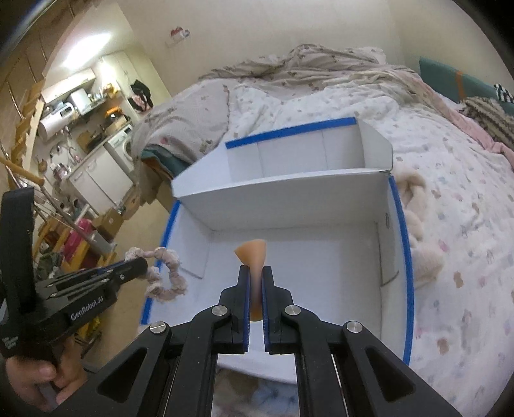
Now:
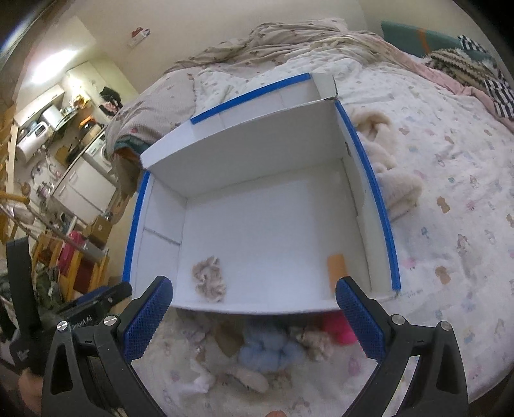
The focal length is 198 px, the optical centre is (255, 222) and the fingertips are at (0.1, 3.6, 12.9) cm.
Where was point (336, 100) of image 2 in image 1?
[390, 174]
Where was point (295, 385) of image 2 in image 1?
out of view
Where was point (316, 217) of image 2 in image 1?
[343, 280]
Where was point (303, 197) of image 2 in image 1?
[333, 258]
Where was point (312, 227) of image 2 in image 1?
[338, 290]
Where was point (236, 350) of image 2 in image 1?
[249, 393]
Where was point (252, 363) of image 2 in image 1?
[263, 407]
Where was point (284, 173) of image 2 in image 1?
[318, 227]
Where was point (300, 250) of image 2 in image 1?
[323, 310]
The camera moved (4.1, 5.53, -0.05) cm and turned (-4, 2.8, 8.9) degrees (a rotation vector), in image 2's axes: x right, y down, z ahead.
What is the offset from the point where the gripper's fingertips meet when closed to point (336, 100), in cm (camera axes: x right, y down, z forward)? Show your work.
In image 1: (390, 174)
Lens distortion: too large to triangulate
Depth by eye: about 19.4 cm
Right of the camera: about 10.0 cm
Down from the camera: about -15.0 cm
Offset = (right, down, depth) - fingertips = (10.0, -15.0, 19.4) - (0.1, 3.6, 12.9) = (9.9, -18.6, 6.5) cm
Would closing now pinch that exact spot? no
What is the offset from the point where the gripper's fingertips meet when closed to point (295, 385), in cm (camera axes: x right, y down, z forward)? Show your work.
In image 1: out of view, so can't triangulate
Depth by eye: about 18.0 cm
Right of the camera: about 5.0 cm
Down from the camera: about 20.2 cm
Offset = (right, down, depth) - fingertips = (5.0, 20.2, 18.0) - (0.1, 3.6, 12.9) = (4.9, 16.6, 5.1) cm
Would closing now pinch that exact spot? no
